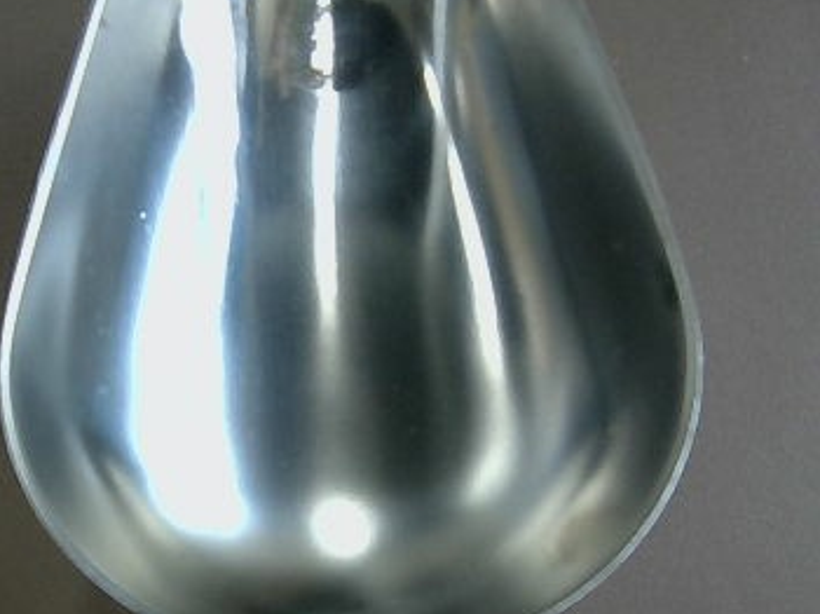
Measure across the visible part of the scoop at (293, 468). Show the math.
True size: about 8.2 cm
Endpoints: (17, 468), (680, 468)
Size in pixels = 680 - 17 = 663 px
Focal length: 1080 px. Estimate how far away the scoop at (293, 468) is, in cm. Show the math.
Distance from the camera = focal length * true size / size in pixels = 1080 * 8.2 / 663 = 13.4 cm
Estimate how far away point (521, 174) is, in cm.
15.7
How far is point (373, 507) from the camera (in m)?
0.135
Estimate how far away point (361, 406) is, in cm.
14.0
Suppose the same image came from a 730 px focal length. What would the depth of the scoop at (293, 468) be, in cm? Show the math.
Distance from the camera = focal length * true size / size in pixels = 730 * 8.2 / 663 = 9.0 cm
